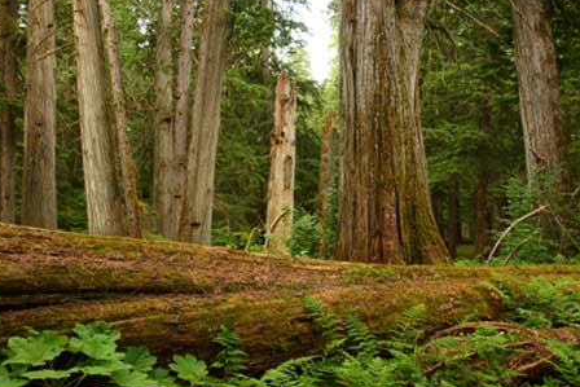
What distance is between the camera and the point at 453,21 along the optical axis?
34.3 feet

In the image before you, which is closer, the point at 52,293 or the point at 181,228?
the point at 52,293

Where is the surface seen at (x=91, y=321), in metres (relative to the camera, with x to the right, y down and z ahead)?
(-0.99, 0.63, 2.32)

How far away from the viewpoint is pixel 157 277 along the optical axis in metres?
2.72

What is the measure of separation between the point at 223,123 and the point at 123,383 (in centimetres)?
1364

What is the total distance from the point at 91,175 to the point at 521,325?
596cm

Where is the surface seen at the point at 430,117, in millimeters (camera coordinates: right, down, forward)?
(4622, -2593, 15919)

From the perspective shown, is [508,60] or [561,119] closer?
[561,119]

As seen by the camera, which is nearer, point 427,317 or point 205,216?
point 427,317

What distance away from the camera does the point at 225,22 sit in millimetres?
7632

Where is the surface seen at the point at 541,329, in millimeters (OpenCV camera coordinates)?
(1657, 887, 3372)

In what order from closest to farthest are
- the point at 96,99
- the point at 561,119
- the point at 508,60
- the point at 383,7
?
1. the point at 383,7
2. the point at 96,99
3. the point at 561,119
4. the point at 508,60

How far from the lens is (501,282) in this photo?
3.89 m

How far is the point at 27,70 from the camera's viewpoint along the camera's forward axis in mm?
10364

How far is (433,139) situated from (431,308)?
12449 millimetres

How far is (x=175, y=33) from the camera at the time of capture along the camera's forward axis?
14.8 metres

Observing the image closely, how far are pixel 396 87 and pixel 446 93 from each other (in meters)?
10.8

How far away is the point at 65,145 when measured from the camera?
16419 millimetres

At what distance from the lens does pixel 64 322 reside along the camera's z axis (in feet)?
7.47

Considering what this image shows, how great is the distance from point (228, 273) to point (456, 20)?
948cm

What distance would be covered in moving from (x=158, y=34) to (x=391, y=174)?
10561 mm

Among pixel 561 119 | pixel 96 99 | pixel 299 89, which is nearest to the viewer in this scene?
pixel 96 99

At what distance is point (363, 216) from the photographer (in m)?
5.19
